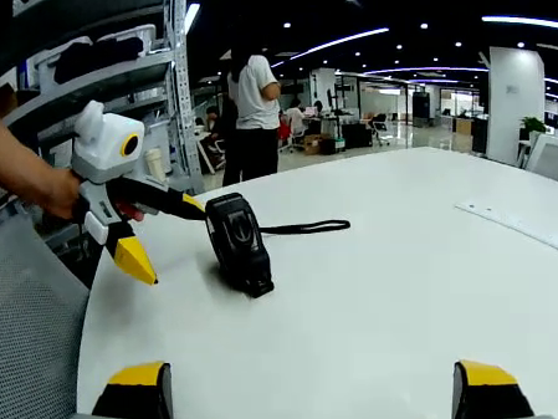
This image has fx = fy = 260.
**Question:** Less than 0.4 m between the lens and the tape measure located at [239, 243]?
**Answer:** Yes.

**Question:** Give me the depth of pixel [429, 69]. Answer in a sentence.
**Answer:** The range from the camera to pixel [429, 69] is 5.18 m.

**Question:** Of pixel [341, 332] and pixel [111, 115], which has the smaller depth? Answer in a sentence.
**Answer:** Of pixel [341, 332] and pixel [111, 115], the lower depth value goes to pixel [341, 332].

